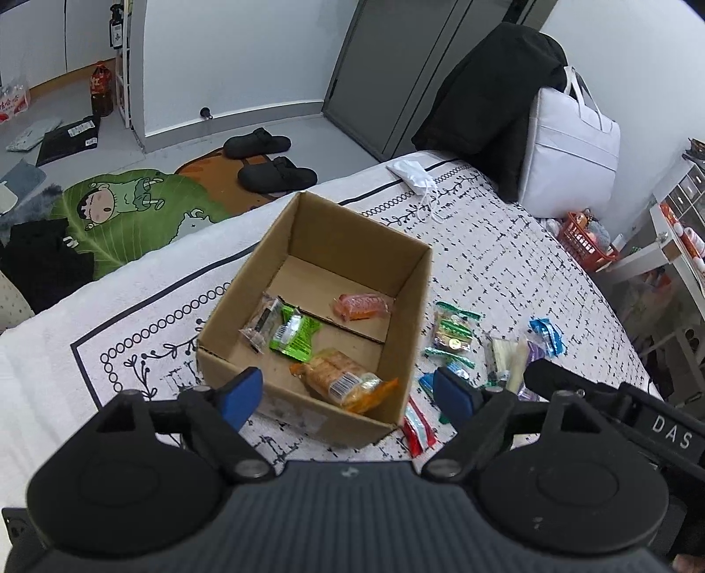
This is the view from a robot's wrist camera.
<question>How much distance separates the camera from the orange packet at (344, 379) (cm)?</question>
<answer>24.6 cm</answer>
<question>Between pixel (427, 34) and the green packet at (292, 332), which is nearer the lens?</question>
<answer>The green packet at (292, 332)</answer>
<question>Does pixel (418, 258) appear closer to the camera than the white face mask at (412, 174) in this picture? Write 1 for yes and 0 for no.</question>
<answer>1</answer>
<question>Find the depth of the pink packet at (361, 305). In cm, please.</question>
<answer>34.3 cm</answer>
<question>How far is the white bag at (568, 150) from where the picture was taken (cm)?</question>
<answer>52.6 cm</answer>
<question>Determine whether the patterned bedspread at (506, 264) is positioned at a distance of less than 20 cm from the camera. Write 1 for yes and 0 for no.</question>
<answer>0</answer>
